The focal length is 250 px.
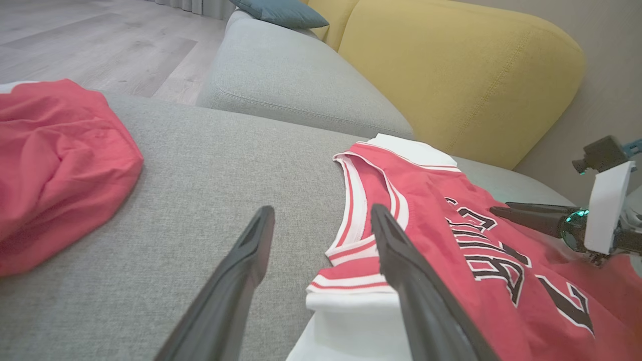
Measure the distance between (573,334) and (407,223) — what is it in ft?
0.474

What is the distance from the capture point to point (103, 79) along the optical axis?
40.42 inches

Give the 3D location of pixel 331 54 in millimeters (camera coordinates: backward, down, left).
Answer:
(-1099, -618, -45)

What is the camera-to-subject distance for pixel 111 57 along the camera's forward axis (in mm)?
1217

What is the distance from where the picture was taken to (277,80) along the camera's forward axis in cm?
56.3

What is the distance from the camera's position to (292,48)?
0.846m

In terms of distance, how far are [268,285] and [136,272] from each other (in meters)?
0.078

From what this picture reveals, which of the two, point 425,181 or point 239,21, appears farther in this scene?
point 239,21

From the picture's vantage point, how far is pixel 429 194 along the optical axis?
0.254 meters

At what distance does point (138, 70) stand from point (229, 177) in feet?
4.616

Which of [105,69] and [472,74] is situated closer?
[472,74]

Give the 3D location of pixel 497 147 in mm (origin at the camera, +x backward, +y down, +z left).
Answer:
(-658, -122, -479)

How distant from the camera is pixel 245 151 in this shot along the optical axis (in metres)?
0.267

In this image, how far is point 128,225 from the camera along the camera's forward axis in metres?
0.160

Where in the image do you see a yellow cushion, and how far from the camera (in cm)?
(451, 65), 64.6 cm

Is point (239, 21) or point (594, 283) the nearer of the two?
point (594, 283)

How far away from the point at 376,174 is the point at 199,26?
113.01 inches

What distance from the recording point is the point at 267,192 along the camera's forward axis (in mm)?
223
